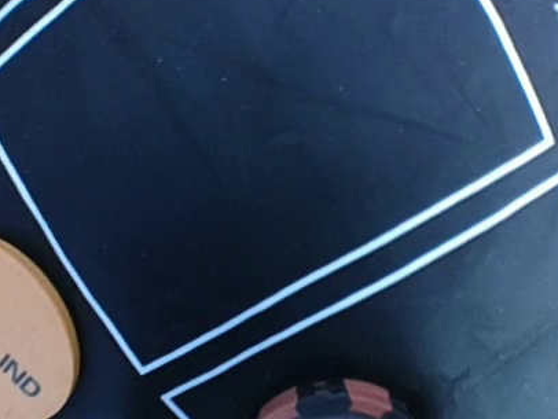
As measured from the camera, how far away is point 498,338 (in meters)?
0.089

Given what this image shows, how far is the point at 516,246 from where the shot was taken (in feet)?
0.277

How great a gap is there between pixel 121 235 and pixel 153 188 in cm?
1.1

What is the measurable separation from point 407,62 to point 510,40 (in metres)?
0.021

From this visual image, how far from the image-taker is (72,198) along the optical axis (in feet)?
0.277

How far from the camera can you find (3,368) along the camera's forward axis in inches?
3.61

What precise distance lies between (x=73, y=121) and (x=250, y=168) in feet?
0.114

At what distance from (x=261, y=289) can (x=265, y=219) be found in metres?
0.014

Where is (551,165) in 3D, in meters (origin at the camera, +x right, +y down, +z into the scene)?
(0.053, -0.009, 0.080)

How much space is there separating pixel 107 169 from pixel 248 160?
26 millimetres

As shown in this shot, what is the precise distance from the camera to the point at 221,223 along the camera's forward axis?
8.5cm

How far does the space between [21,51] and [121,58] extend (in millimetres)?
22

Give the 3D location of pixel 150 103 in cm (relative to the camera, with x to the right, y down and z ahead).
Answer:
(-2.3, -1.9, 8.0)

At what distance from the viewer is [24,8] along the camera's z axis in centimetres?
7.6

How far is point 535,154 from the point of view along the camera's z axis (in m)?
0.080

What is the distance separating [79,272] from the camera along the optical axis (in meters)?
0.088

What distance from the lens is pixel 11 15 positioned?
2.99 inches

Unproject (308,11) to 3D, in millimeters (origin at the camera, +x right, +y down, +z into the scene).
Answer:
(5, -34, 75)
